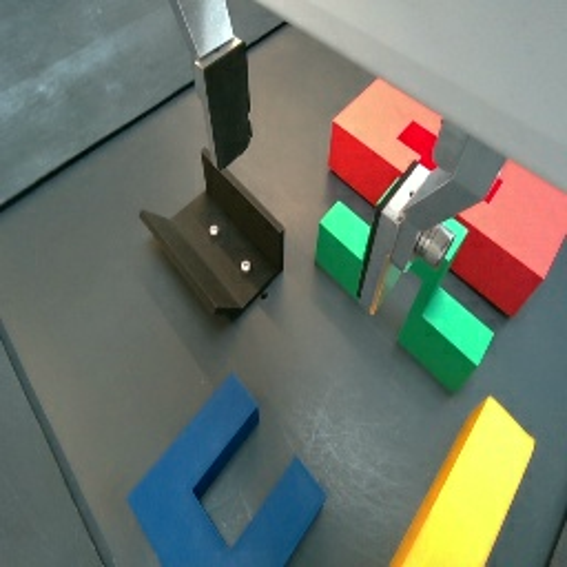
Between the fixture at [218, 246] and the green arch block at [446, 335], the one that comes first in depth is the green arch block.
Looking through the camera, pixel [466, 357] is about 27.1 centimeters away.
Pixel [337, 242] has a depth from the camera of 32.1 centimeters.
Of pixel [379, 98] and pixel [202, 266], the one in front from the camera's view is pixel [202, 266].
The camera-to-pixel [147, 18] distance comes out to 46.1 centimeters.
